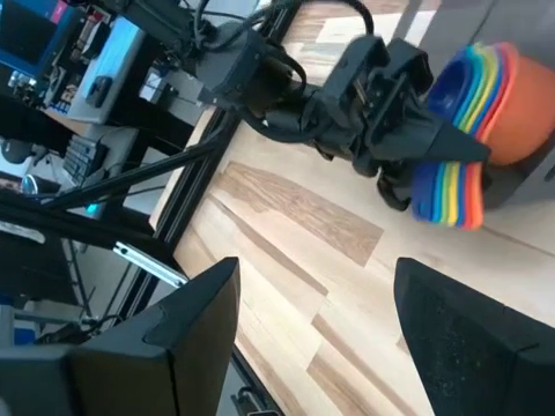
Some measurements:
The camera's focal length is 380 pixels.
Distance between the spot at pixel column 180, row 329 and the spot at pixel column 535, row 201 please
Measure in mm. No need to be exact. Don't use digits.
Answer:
three hundred twenty-eight millimetres
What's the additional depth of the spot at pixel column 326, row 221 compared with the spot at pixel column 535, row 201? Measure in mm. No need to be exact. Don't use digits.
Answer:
one hundred sixty-six millimetres
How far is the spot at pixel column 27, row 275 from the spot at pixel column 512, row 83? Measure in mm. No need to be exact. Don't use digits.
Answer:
four thousand sixty-nine millimetres
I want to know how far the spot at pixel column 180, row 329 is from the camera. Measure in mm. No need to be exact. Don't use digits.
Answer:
sixty-five millimetres
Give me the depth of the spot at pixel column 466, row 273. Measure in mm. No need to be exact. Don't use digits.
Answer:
three hundred twenty-one millimetres
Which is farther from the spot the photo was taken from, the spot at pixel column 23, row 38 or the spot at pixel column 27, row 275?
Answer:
the spot at pixel column 27, row 275
